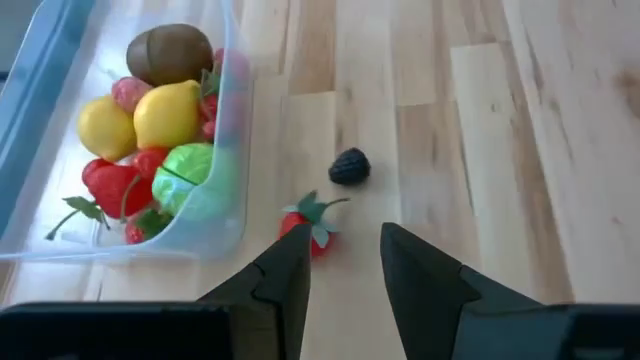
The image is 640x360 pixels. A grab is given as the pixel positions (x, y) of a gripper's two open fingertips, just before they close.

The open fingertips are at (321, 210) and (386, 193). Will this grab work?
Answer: No

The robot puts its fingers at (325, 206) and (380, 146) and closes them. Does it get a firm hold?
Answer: No

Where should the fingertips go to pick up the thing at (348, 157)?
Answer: [[346, 145], [353, 200]]

